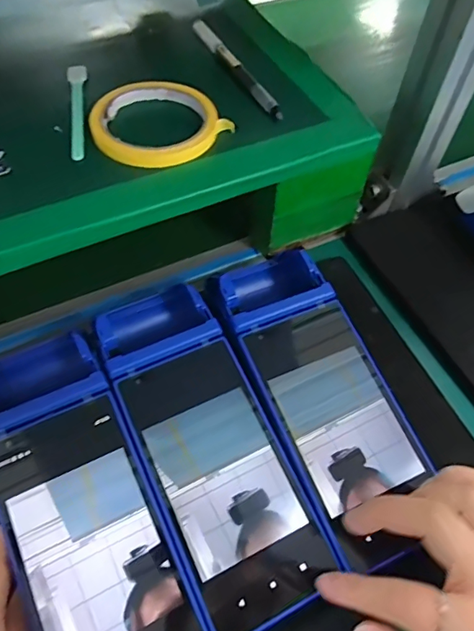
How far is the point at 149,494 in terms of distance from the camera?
0.276m

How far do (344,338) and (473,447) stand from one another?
117 mm

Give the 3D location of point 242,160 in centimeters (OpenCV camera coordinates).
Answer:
(0.5, -11.9, 36.5)

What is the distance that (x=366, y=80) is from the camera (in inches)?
27.98

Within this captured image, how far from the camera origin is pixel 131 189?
1.131 ft

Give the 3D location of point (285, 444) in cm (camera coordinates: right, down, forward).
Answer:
(3.0, 8.0, 29.7)

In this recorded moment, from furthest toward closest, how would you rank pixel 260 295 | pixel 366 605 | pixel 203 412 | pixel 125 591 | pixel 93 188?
pixel 260 295 > pixel 93 188 > pixel 203 412 > pixel 125 591 > pixel 366 605

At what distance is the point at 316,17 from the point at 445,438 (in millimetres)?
629

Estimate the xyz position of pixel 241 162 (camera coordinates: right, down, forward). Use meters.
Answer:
(0.004, -0.117, 0.365)

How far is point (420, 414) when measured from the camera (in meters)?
0.355

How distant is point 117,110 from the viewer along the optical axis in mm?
366

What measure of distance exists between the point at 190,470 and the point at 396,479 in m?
0.127

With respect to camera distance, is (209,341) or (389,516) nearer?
(389,516)

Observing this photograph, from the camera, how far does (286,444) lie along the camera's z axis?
0.297 metres

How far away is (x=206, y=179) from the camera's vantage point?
360mm

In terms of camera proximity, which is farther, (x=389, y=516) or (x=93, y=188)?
(x=93, y=188)

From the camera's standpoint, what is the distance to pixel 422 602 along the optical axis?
0.214 meters

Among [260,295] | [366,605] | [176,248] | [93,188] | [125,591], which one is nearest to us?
[366,605]

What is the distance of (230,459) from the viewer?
0.291 metres

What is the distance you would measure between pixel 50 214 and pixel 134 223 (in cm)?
5.7

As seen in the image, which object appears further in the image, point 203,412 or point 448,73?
point 448,73

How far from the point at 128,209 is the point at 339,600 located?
0.901ft

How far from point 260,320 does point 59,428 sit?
145mm
